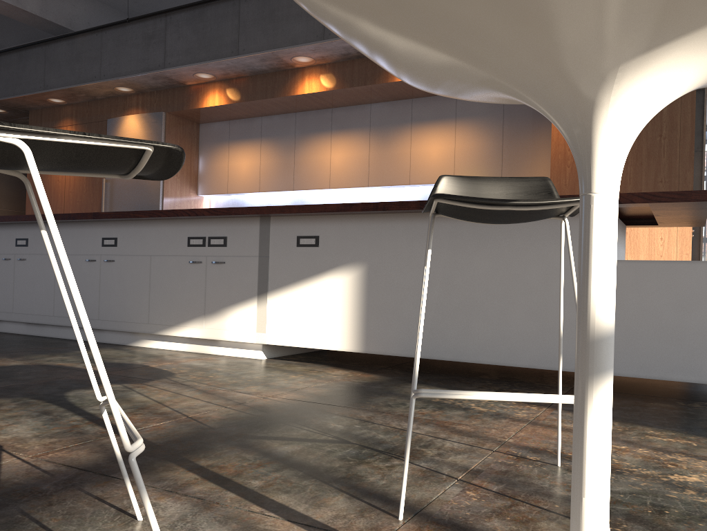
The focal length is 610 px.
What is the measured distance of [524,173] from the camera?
580 cm

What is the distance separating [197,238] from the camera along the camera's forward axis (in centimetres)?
412

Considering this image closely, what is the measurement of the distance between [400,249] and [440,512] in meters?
2.17

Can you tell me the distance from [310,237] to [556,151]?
2505 mm

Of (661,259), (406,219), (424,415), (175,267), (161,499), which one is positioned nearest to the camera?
(161,499)

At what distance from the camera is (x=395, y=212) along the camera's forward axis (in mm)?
3422

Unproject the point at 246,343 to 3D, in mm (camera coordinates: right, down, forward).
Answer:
(-871, 424, 3993)

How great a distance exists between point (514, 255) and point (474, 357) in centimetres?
57

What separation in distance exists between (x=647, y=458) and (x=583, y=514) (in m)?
1.21

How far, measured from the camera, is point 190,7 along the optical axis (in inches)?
247

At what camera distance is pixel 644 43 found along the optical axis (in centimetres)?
72

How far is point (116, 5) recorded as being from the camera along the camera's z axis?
7845 mm

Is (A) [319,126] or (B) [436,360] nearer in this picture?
(B) [436,360]

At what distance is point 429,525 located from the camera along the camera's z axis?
1311 millimetres

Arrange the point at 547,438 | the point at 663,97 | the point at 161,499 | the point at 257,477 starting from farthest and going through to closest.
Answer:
the point at 547,438
the point at 257,477
the point at 161,499
the point at 663,97

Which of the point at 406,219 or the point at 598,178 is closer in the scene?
the point at 598,178

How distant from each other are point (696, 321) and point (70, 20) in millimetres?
7710

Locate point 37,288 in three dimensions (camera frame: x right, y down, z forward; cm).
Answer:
(-273, 8, 488)

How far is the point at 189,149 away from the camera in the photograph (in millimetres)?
7525

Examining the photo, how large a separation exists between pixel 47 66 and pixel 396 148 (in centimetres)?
449

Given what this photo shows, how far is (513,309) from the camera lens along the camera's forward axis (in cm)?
314

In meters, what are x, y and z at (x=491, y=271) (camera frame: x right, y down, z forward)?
(0.59, -0.04, 3.20)

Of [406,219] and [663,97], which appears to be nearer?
[663,97]
